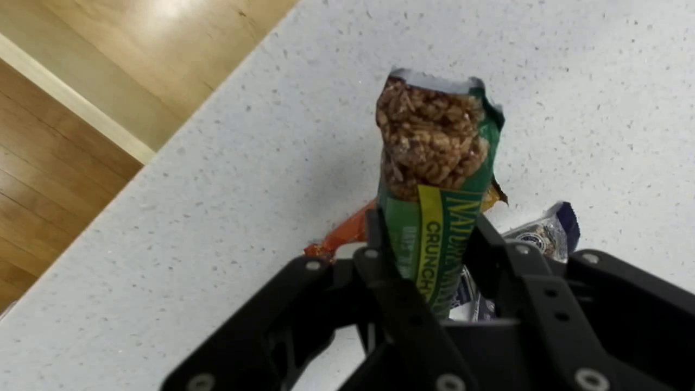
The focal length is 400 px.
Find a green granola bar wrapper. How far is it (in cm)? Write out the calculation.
Position in the image: (440, 121)
Edges: (379, 182), (481, 203)
Size in the image = sqrt((481 - 379)^2 + (203 - 182)^2) = 104 px
Actual size: about 3.6 cm
Distance = focal length * actual size / size in the image = 400 * 3.6 / 104 = 13.8 cm
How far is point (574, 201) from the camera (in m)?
0.272
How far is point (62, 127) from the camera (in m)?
0.980
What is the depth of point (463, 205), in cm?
13.6
